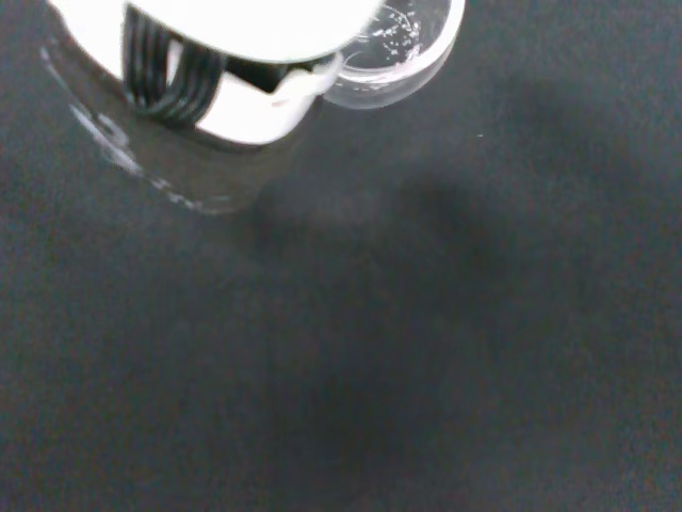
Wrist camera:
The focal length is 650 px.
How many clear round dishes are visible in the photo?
There is one clear round dish visible.
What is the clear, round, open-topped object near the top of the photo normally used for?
It is normally used for holding small items or substances.
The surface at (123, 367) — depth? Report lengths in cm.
16.2 cm.
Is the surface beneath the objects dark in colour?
Yes, it is dark.
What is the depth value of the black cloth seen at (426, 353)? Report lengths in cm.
17.6 cm.
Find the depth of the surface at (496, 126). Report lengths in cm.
20.6 cm.
